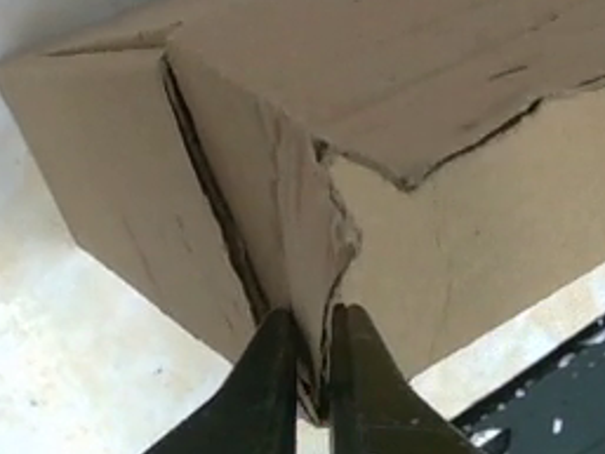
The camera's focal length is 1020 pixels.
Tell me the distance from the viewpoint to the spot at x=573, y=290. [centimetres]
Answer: 40.1 centimetres
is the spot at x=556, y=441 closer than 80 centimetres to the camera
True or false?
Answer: true
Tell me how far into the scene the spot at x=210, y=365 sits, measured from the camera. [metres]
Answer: 0.346 metres
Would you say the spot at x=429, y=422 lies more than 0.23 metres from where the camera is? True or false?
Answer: false
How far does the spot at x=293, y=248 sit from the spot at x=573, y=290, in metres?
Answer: 0.290 metres
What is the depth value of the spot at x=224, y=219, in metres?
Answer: 0.151 metres
